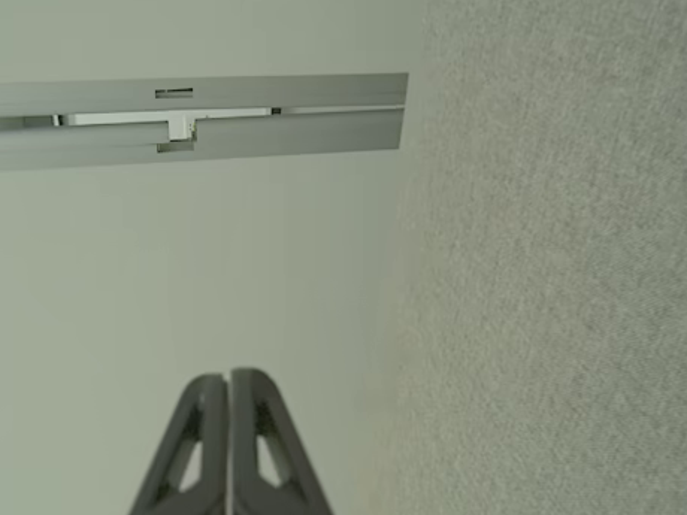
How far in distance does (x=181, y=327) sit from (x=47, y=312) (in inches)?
5.91

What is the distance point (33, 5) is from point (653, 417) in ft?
1.98

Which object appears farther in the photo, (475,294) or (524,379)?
(475,294)

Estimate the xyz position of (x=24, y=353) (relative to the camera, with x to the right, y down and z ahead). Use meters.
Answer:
(-0.360, 0.107, 0.788)

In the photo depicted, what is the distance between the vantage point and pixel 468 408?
316mm

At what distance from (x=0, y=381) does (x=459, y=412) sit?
654 mm

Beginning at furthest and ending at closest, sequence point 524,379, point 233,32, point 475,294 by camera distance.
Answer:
point 233,32 → point 475,294 → point 524,379

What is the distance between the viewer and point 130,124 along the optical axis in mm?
694

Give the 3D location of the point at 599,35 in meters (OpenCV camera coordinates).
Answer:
(0.070, -0.061, 0.230)

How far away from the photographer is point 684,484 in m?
0.20

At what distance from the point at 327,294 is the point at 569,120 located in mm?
601

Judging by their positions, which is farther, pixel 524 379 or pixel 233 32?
pixel 233 32

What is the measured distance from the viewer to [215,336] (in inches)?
32.74

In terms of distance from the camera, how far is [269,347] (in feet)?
2.80

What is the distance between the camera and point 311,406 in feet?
2.98

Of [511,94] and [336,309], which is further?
[336,309]

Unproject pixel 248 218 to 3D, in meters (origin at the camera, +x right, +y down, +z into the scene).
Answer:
(-0.099, -0.040, 0.767)

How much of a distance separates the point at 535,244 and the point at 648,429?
2.97 inches

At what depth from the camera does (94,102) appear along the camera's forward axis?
0.68 m

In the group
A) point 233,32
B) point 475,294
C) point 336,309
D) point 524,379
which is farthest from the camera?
point 336,309

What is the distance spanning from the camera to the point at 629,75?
0.22m

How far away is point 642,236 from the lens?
0.691 ft

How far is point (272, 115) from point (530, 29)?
478mm
